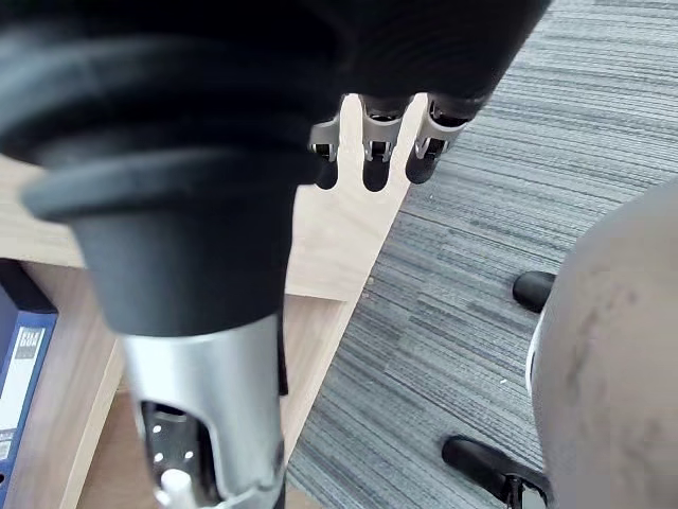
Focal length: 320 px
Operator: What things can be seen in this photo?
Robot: There are black and silver robot fingers, a wooden shelf unit, a binder, a carpeted floor and part of a chair.
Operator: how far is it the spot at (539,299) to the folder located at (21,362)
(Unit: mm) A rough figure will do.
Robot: Approximately 710 millimeters.
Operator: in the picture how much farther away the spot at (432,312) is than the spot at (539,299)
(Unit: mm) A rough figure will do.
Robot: It's 93 millimeters farther away.
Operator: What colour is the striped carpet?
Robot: The carpet is grey.
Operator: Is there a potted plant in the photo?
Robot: No, there is no potted plant in view.
